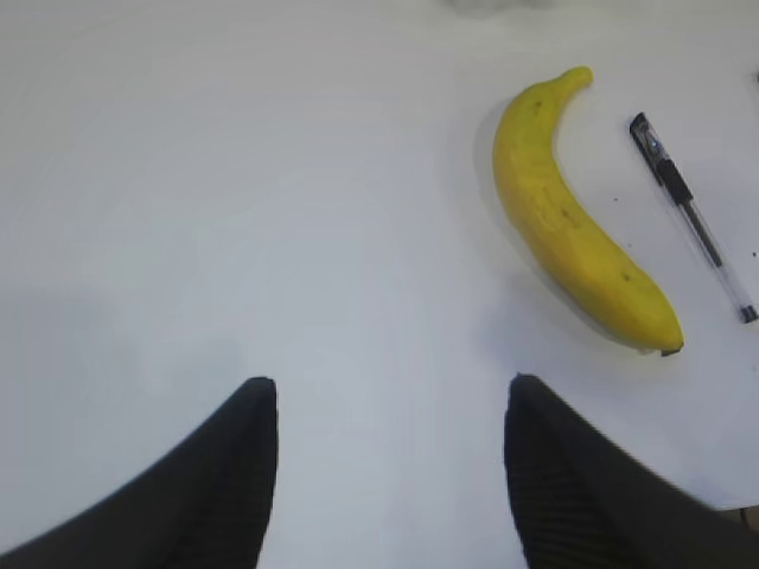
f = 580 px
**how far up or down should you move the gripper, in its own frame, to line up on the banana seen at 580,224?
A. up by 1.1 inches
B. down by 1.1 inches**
B

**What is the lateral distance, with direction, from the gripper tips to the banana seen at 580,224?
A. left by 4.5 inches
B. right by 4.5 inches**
B

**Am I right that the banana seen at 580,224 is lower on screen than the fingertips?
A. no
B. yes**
A

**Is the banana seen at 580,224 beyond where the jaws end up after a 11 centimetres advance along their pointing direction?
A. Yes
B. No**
A

